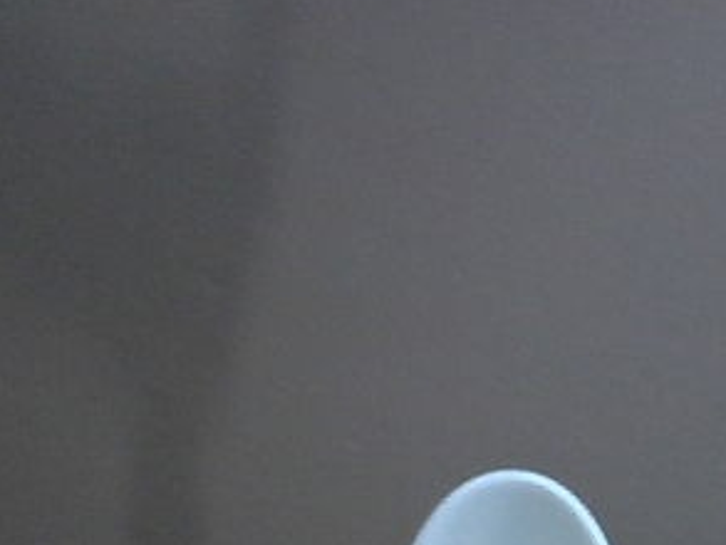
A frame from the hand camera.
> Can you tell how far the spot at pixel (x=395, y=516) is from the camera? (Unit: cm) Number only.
30.4
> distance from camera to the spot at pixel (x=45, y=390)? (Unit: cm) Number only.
30.7
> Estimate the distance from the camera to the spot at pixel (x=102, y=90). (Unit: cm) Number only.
31.0
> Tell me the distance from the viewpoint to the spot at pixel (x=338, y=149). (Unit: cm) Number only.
30.8
